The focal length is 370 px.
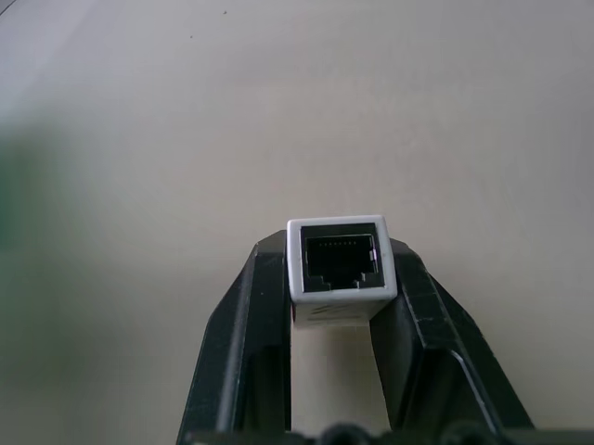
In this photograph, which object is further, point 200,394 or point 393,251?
point 393,251

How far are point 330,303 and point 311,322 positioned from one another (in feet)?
0.048

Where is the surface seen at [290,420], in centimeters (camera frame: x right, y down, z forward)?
(-0.1, 3.6, 6.7)

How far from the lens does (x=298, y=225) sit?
0.256ft

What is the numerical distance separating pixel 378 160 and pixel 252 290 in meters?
0.084

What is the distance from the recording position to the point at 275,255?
79 mm

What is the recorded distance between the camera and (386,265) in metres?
0.073

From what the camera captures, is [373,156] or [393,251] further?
[373,156]

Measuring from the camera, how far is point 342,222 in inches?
3.08

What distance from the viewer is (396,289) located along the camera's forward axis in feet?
0.234

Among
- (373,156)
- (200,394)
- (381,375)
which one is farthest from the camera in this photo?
(373,156)

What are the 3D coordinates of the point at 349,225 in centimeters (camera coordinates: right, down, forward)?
(1.1, 0.0, 7.8)

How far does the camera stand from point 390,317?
0.245 feet

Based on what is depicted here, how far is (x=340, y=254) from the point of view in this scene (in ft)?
0.257

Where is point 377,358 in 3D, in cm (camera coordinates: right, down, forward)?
(1.9, 3.1, 8.4)

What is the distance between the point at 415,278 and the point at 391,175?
0.066 metres

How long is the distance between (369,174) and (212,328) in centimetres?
8.7

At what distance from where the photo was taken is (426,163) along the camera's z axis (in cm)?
13.3

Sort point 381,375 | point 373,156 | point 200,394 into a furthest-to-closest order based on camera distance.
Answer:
point 373,156, point 381,375, point 200,394

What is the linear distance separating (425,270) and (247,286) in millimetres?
36

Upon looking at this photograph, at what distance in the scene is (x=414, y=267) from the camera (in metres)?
0.076

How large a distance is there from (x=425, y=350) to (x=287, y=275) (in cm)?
2.9
